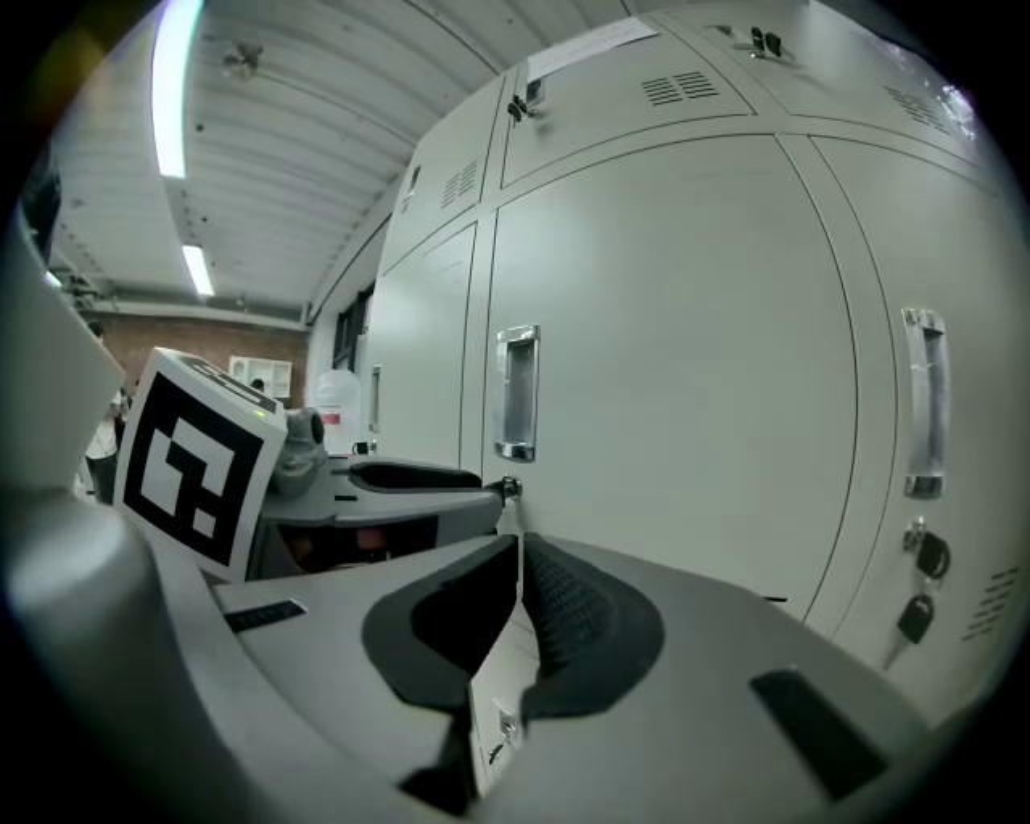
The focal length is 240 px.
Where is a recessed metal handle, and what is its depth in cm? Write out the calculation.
Location: (517, 345)
Edge pixels: (514, 459), (519, 327)
Span in the image = √((519 − 514)² + (459 − 327)²) = 132 px
True span ≈ 10.9 cm
Depth = focal length × true span ÷ span in the image = 240 × 10.9 ÷ 132 = 19.8 cm
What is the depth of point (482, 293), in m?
0.223
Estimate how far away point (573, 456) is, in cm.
16.7
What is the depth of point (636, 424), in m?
0.142
